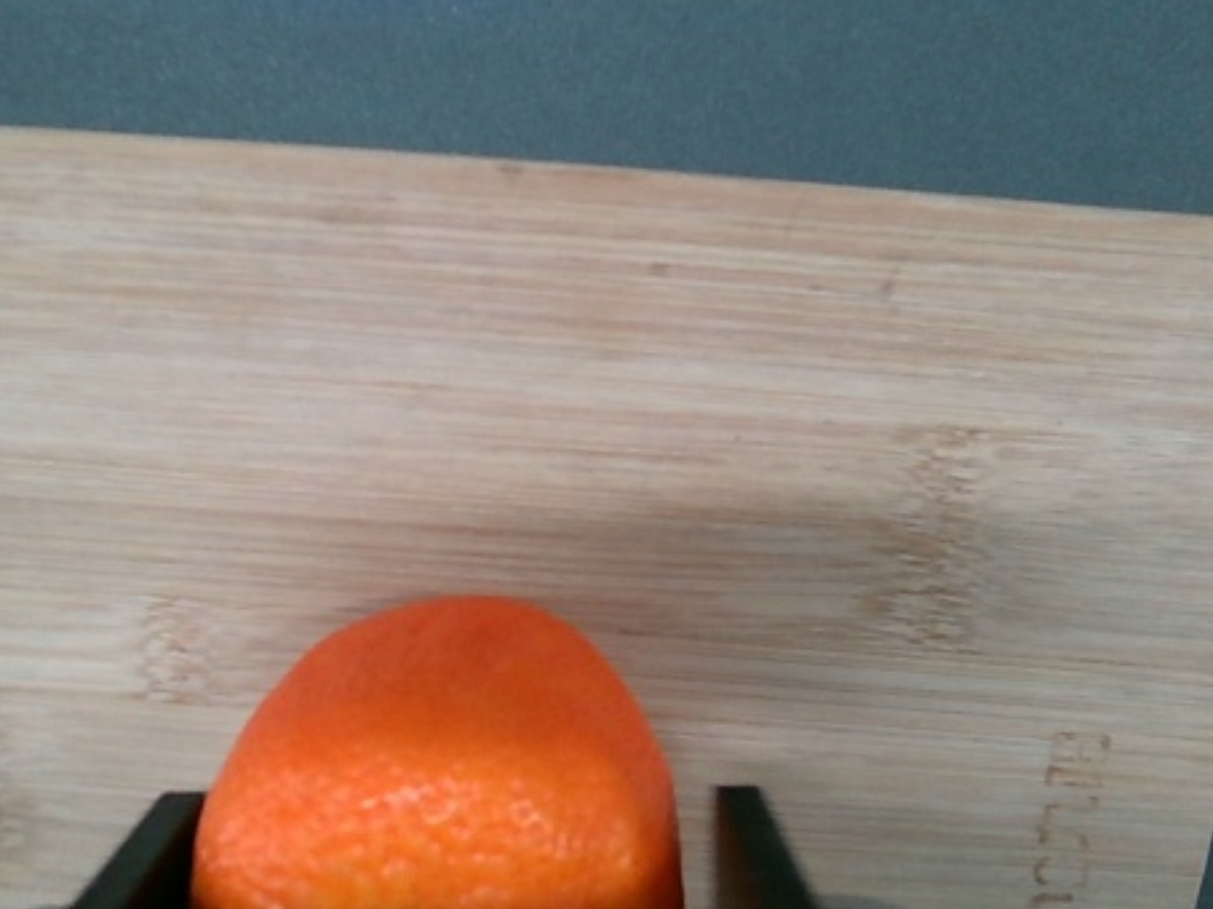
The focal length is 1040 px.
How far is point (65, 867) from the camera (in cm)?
18.4
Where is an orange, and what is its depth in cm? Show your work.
Position in the image: (439, 859)
Edges: (196, 852), (679, 852)
Size in the image = 679 − 196 = 483 px
Actual size ≈ 6.1 cm
Distance from the camera = focal length × actual size ÷ size in the image = 1040 × 6.1 ÷ 483 = 13.1 cm
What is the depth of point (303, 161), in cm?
16.0
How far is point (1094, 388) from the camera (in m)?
0.163
